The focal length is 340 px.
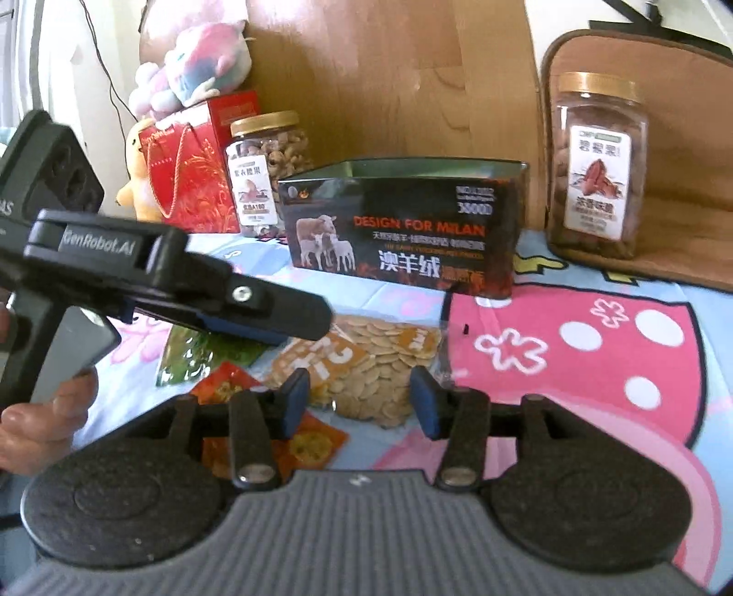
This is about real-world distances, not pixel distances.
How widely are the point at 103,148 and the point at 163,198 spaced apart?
0.382 m

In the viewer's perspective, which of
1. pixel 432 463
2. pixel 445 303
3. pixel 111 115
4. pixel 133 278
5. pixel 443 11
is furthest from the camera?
pixel 111 115

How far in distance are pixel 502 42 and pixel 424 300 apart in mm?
325

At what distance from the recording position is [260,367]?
0.196 meters

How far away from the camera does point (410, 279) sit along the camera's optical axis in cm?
26.1

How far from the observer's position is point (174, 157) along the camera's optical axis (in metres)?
0.441

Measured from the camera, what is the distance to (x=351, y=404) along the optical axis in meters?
0.163

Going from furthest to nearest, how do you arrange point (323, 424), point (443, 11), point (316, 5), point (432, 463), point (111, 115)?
point (111, 115) > point (316, 5) > point (443, 11) > point (323, 424) > point (432, 463)

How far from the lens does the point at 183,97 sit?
397mm

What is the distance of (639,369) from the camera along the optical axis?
5.52 inches

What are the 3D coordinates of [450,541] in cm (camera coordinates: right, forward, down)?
(1.4, 3.9, 3.7)

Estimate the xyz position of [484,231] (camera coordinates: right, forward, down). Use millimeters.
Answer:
(84, 211, -39)

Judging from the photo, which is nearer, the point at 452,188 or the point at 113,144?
the point at 452,188

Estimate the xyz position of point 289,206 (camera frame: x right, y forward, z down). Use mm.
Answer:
(-61, 294, -77)

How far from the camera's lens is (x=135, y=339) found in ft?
0.824

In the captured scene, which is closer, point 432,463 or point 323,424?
point 432,463

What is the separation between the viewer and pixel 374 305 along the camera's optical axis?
0.808ft

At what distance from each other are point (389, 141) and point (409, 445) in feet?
1.327

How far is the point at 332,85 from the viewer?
421 mm

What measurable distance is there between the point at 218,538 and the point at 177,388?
0.182 m

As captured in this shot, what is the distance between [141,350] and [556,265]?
360 mm

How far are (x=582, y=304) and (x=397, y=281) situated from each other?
0.476ft

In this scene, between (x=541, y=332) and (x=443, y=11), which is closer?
(x=541, y=332)
